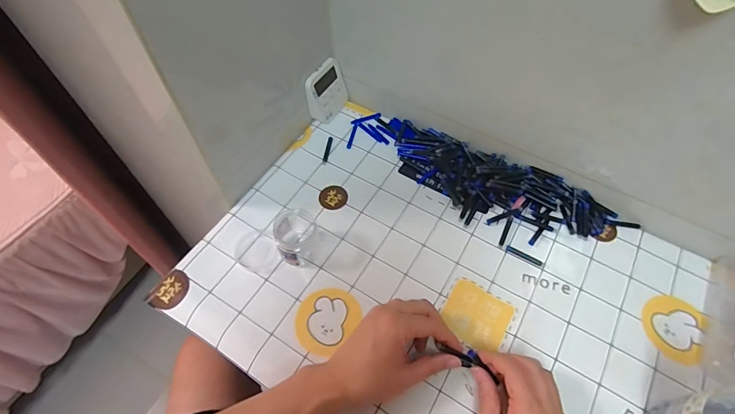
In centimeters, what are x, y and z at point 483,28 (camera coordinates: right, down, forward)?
(14.4, -22.0, 49.9)

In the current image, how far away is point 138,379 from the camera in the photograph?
120.6cm

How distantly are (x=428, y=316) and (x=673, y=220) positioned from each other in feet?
1.173

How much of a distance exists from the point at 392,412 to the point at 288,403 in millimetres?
122

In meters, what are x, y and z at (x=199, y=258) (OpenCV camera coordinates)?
(-0.213, 0.065, 0.523)

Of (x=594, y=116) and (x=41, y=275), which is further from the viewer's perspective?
(x=41, y=275)

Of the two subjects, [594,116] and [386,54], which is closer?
[594,116]

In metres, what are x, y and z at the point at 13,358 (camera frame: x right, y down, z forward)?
(-0.764, 0.327, 0.895)

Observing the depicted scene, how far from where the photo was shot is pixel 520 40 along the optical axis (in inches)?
18.69

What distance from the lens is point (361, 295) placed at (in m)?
0.500

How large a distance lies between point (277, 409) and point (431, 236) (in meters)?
0.283

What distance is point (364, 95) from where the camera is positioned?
2.210 feet

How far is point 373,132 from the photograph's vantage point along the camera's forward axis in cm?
64.7

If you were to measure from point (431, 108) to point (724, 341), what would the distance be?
1.504 feet

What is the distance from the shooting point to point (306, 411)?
0.371 metres

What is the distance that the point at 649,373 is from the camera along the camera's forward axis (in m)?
0.454

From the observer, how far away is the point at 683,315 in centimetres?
49.1

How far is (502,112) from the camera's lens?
0.558 metres

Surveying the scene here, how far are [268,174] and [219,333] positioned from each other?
23.4 centimetres

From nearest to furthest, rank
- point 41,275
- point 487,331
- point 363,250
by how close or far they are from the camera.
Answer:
point 487,331 → point 363,250 → point 41,275

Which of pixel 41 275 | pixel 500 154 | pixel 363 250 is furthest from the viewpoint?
pixel 41 275

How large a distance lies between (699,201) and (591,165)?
12.4 centimetres

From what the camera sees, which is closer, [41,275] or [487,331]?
[487,331]
